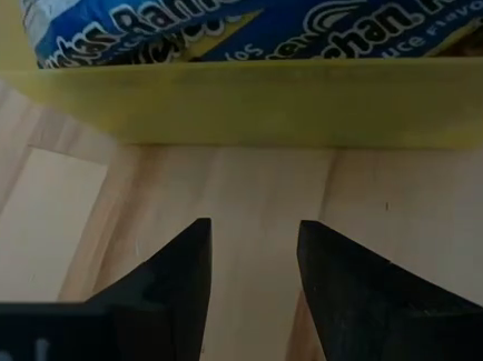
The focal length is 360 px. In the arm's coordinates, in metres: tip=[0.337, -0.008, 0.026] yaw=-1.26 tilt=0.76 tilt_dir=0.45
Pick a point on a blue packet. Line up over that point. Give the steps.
Blue packet: pixel (96, 11)
Spot straight below the gripper: (263, 253)
Gap right in the picture ≈ -0.036 m
Gap up in the picture ≈ 0.046 m
Picture right, in the arm's axes = (cos(yaw), sin(yaw)) = (cos(-1.26), sin(-1.26)) = (0.306, -0.952)
Picture up, in the arm's axes = (-sin(yaw), cos(yaw)) = (0.952, 0.306)
Move = gap right × picture right + gap up × picture up = -0.036 × (0.306, -0.952) + 0.046 × (0.952, 0.306) = (0.033, 0.048) m
New position = tip + move = (0.337, -0.008) + (0.033, 0.048) = (0.370, 0.040) m
Length of the move = √(0.033² + 0.048²) = 0.058 m
Already lined up (within 0.02 m)? 0.058 ≥ 0.02, so no
